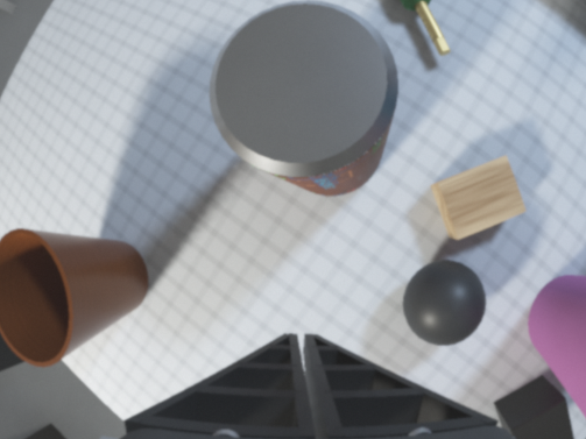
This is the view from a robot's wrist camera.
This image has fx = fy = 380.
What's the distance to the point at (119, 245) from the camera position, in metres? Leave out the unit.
0.248
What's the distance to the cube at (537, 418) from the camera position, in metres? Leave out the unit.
0.173
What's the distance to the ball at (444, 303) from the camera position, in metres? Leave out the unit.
0.179
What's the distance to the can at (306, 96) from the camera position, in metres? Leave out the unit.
0.117
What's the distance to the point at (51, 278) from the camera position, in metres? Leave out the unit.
0.232
